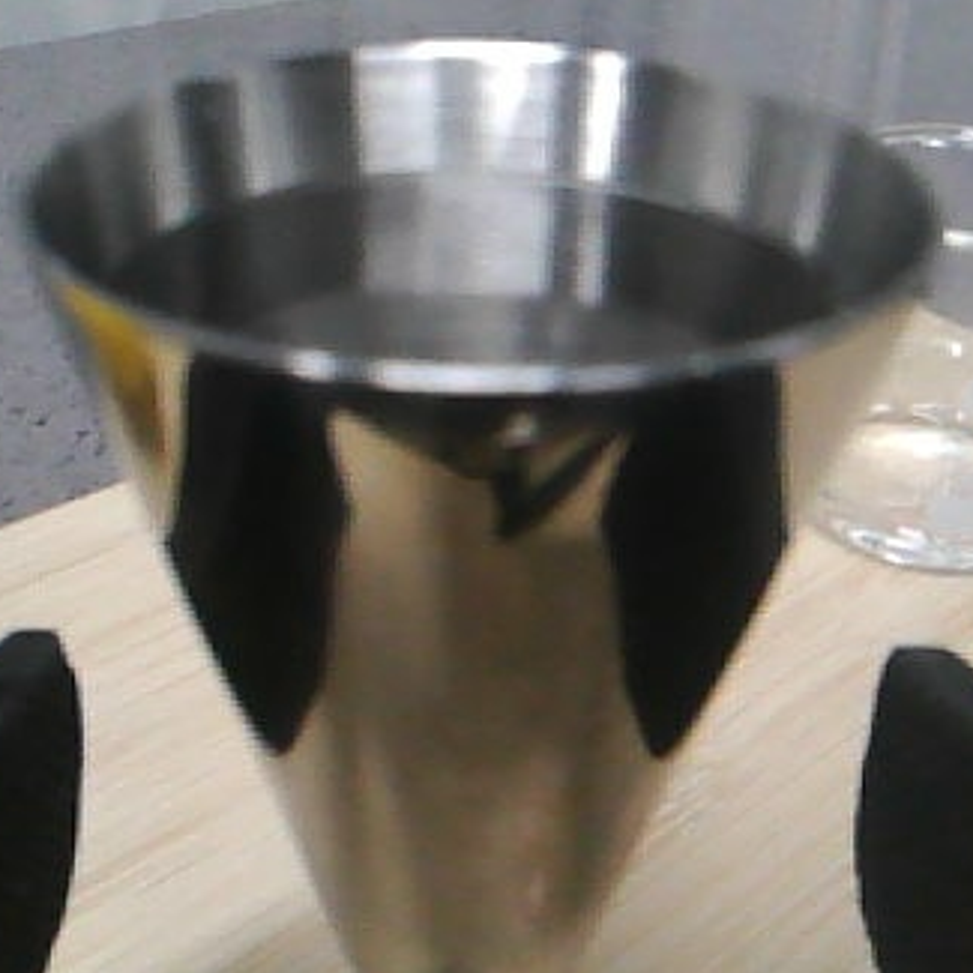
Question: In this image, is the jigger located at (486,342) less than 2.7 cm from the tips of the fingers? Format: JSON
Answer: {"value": false}

